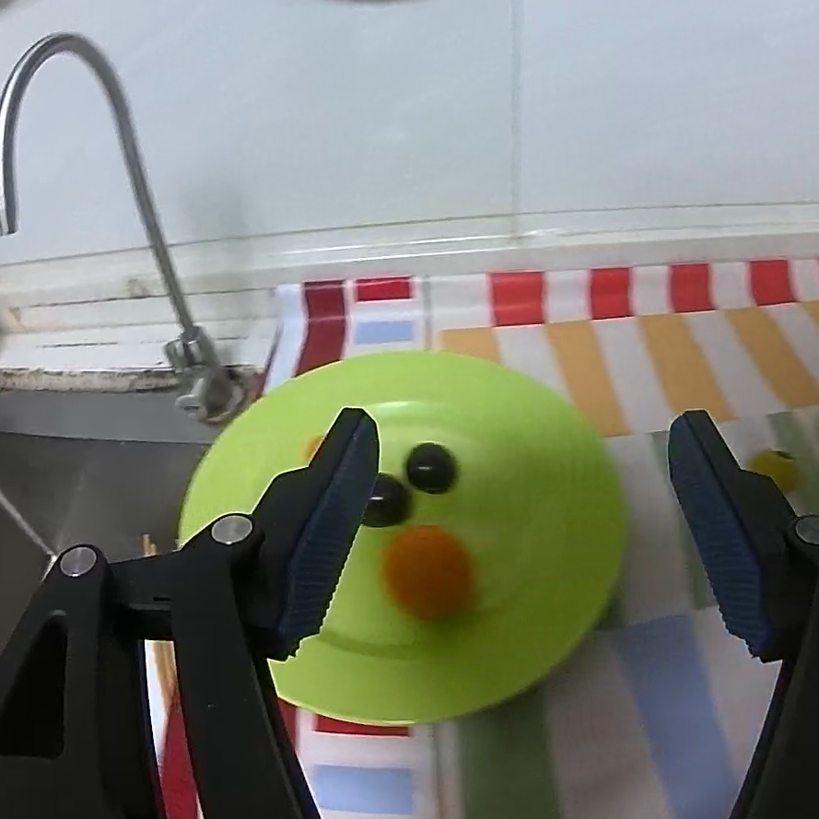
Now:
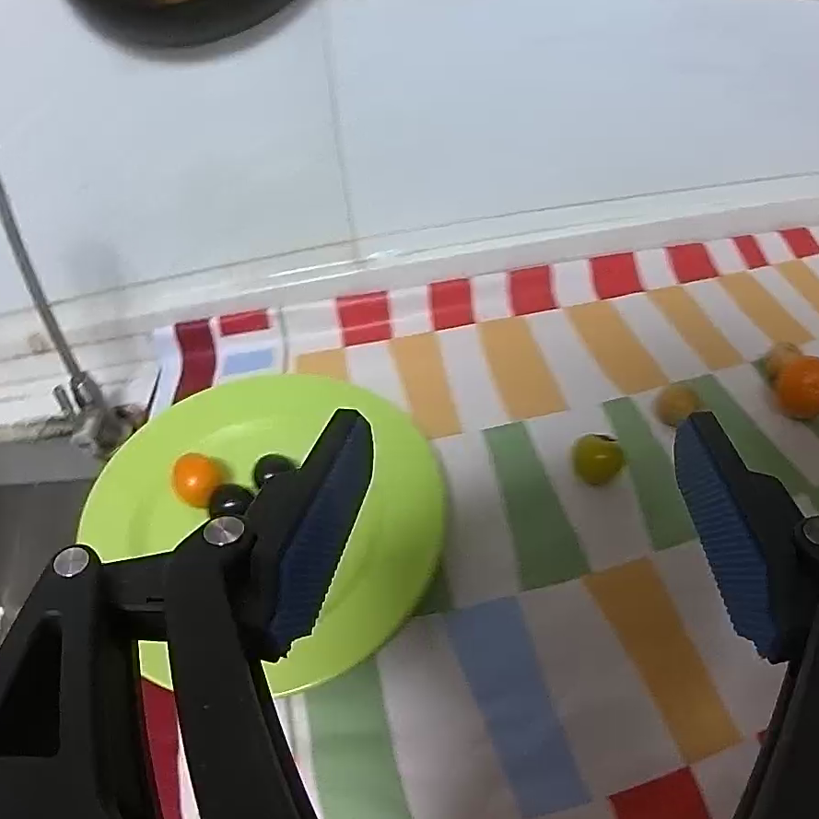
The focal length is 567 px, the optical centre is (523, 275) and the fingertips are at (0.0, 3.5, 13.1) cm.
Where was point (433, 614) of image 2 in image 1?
[607, 630]
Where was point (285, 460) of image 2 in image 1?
[442, 451]
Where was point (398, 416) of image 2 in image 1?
[561, 409]
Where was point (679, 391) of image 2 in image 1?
out of view
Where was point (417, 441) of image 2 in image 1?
[583, 439]
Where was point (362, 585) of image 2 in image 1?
[530, 593]
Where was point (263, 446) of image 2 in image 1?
[415, 432]
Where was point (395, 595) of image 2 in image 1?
[572, 609]
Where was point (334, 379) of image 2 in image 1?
[483, 360]
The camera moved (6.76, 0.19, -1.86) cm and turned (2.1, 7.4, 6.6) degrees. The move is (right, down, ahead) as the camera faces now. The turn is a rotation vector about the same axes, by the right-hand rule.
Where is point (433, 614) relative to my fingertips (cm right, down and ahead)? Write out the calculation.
Same point in image 1: (607, 630)
Lens distortion: too large to triangulate
Depth ≈ 22.9 cm
Right of the camera ≈ -4.2 cm
Down from the camera ≈ 15.9 cm
Offset = (right, down, depth) - fingertips = (-4.2, 15.9, 22.9) - (0.0, 3.5, 13.1) = (-4.2, 12.4, 9.8) cm
Between the fingers? no
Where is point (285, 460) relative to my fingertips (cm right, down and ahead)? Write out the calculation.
Same point in image 1: (442, 451)
Lens distortion: too large to triangulate
Depth ≈ 28.3 cm
Right of the camera ≈ -13.2 cm
Down from the camera ≈ 10.2 cm
Offset = (right, down, depth) - fingertips = (-13.2, 10.2, 28.3) - (0.0, 3.5, 13.1) = (-13.2, 6.7, 15.2) cm
Between the fingers? no
